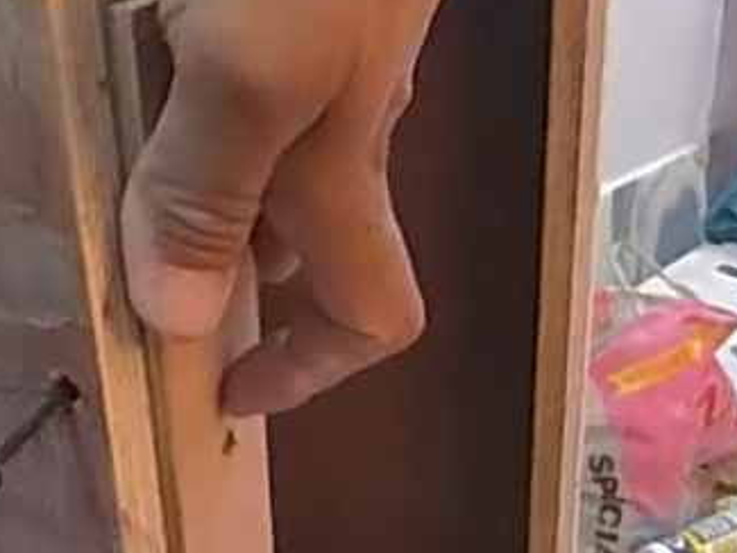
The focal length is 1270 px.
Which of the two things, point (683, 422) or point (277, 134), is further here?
point (683, 422)

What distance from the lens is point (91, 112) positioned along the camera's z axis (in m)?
0.254

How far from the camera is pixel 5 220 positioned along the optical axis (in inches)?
10.28

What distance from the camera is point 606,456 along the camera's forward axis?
1.116 metres

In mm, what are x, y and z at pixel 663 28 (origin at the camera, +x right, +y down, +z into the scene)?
(426, -358, 1849)

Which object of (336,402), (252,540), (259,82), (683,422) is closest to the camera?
(259,82)

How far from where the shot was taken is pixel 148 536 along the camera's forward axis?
0.292m

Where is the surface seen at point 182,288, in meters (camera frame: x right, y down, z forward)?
(-0.038, 0.003, 0.264)

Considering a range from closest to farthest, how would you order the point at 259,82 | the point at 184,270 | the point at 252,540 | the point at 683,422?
the point at 259,82, the point at 184,270, the point at 252,540, the point at 683,422

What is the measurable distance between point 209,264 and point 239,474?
0.082 metres

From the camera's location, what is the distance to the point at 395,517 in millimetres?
913

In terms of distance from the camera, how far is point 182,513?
0.306m

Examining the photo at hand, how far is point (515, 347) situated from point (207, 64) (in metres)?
0.633

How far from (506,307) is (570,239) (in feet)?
0.401

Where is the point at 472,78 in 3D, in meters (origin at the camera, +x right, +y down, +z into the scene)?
(0.064, -0.121, 0.784)

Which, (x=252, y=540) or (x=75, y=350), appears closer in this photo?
(x=75, y=350)

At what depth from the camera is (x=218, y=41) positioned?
0.230 meters

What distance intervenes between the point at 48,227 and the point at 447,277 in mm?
606

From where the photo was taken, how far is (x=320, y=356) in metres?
0.296

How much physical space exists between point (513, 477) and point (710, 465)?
0.414m

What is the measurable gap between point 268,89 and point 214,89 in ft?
0.039

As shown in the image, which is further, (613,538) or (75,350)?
(613,538)

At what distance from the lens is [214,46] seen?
0.756 feet
